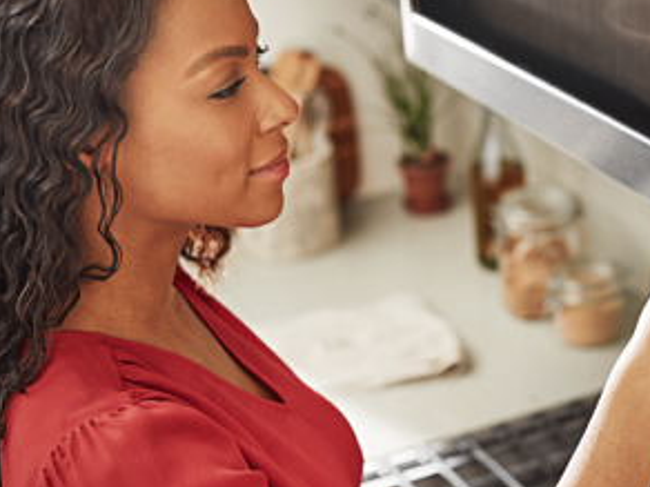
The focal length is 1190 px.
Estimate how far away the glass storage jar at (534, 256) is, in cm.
162.2
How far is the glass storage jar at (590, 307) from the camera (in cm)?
152.1
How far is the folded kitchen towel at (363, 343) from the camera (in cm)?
157.4
